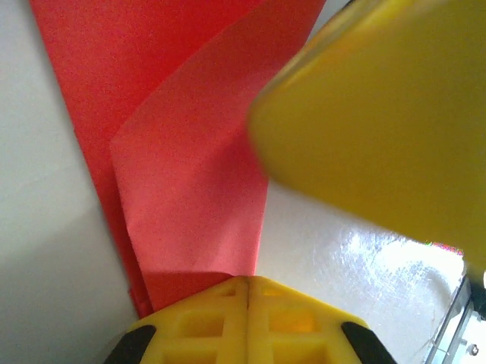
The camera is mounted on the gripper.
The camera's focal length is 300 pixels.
In the wrist cam view, is the red paper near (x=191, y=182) up or down from where the gripper points, and by how much? Use a full sentence.

From the hand camera's perspective, the red paper is offset from the gripper centerline by 3.7 cm up.

If the gripper were to line up with the red paper, would it shift left or right? Use a full sentence.

The red paper is positioned to the gripper's left.

